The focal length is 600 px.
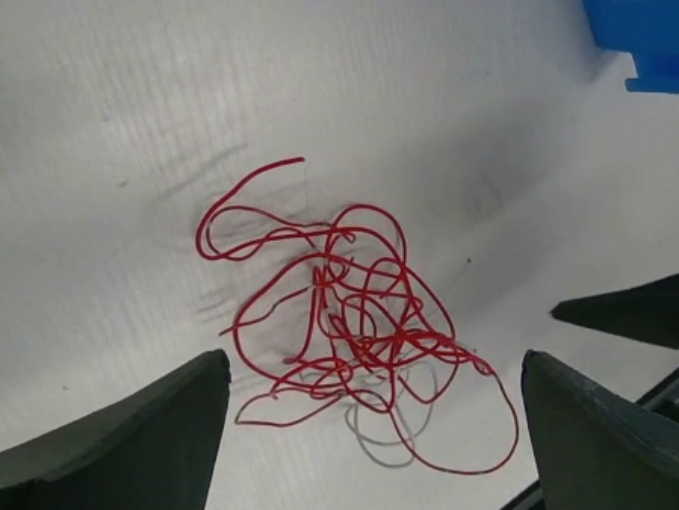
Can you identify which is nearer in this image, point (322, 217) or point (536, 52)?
point (322, 217)

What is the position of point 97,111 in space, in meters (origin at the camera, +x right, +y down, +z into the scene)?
(-0.085, -0.050, 0.218)

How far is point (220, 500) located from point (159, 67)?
196 millimetres

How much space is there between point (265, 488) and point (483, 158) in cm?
20.7

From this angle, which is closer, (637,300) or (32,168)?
(32,168)

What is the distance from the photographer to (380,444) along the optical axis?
1.090ft

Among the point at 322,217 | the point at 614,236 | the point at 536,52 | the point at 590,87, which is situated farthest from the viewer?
the point at 614,236

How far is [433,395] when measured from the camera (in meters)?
0.345

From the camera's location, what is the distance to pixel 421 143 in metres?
0.295

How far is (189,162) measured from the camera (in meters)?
0.239

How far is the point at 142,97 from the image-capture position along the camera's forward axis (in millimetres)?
225

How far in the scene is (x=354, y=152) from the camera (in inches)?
10.88

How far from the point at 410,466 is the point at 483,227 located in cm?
15.0

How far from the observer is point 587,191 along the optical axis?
0.373 m

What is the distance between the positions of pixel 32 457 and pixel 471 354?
0.296 m

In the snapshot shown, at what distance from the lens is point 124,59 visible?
8.61 inches

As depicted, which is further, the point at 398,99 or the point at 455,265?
the point at 455,265

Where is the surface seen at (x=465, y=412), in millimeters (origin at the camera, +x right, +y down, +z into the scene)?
(79, 99, 365)

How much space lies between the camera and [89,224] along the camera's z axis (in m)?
0.225

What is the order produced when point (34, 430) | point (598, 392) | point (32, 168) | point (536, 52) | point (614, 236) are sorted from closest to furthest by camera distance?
point (598, 392) < point (32, 168) < point (34, 430) < point (536, 52) < point (614, 236)

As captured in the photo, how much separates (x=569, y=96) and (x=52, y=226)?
27.9cm

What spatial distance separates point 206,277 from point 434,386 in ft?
0.520

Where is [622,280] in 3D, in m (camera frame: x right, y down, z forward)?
(0.207, 0.019, 0.420)
